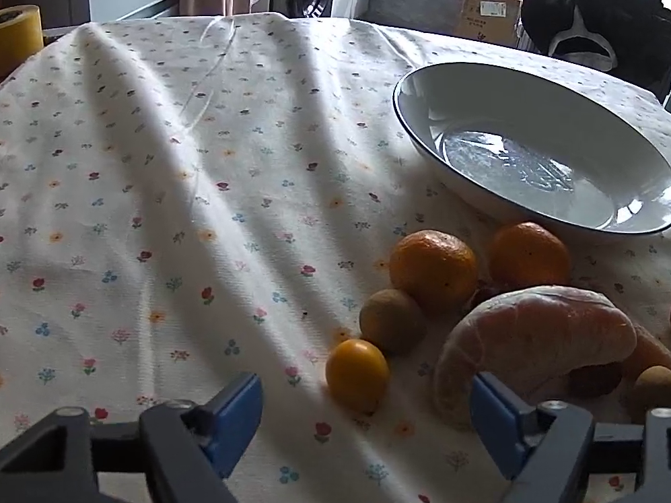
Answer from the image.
1. I'm curious how wide the small orange fruit located at (433,266) is. In mm, please.
Roughly 40 millimetres.
2. Tell me how far into the scene the brown fruit located at (392,318) sits, measured from the camera. In mm, please.
The brown fruit located at (392,318) sits about 205 millimetres away.
3. How much is the distance from the white bowl located at (515,142) to the yellow tape roll located at (3,39) in mm?
About 467 millimetres apart.
